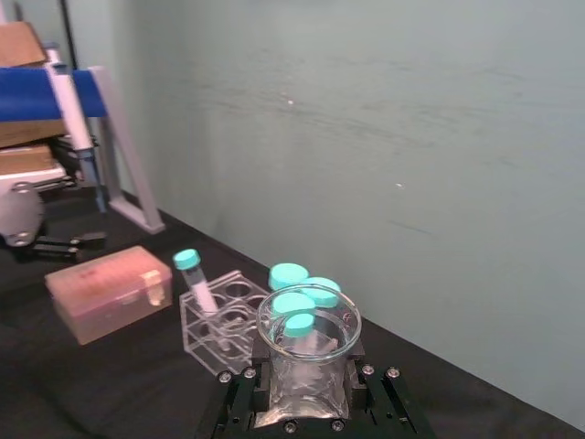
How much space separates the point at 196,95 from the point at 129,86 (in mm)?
433

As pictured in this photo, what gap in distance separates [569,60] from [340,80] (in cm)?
40.7

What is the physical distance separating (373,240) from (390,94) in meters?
0.334

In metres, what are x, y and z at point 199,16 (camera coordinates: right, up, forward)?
(-0.259, 0.579, 1.015)

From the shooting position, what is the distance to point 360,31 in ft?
2.379

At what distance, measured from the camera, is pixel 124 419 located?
0.317 meters

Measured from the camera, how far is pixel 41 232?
33.5 centimetres

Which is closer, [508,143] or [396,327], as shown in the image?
[508,143]

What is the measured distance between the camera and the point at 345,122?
2.664 feet

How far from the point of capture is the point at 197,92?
3.688 feet

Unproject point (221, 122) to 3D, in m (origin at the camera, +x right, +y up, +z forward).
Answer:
(-0.210, 0.299, 1.091)

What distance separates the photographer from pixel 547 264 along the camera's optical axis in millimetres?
632

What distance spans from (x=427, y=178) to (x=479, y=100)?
17.2 cm

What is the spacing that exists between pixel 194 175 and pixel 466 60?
3.082 ft

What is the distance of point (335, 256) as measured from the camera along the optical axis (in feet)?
3.153

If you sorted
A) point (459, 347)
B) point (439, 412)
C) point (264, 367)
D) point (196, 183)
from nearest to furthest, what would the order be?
point (264, 367) < point (439, 412) < point (459, 347) < point (196, 183)

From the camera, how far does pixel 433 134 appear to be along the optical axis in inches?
27.27

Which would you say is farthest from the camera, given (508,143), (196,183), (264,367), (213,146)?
(196,183)

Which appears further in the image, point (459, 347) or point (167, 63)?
point (167, 63)

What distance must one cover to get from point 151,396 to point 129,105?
4.465 feet

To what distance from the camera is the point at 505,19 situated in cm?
56.4

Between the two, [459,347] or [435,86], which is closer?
[435,86]

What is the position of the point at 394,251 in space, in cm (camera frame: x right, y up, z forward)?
(24.0, -7.1, 83.4)
